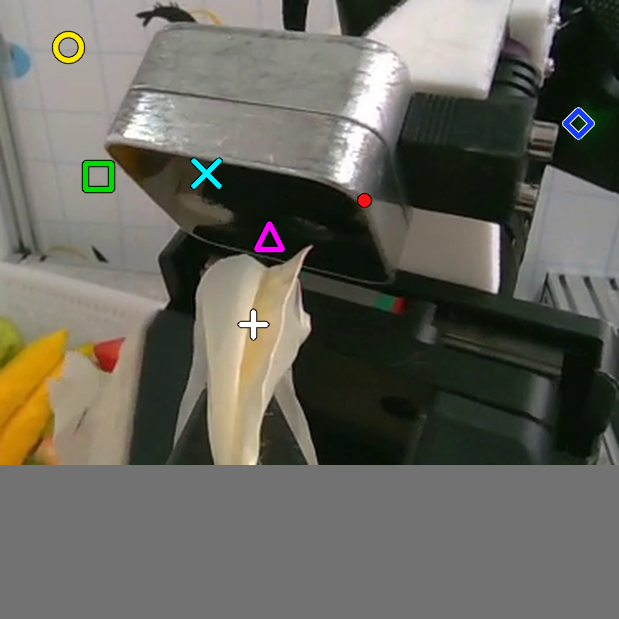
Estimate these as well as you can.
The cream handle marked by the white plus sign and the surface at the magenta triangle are 0.03 m apart.
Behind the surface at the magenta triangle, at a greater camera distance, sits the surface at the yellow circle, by 0.67 m.
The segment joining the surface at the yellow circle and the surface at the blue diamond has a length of 0.73 m.
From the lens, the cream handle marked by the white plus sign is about 0.10 m away.
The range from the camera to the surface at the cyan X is 0.10 m.
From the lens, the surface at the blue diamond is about 0.22 m away.
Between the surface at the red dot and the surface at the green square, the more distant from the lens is the surface at the green square.
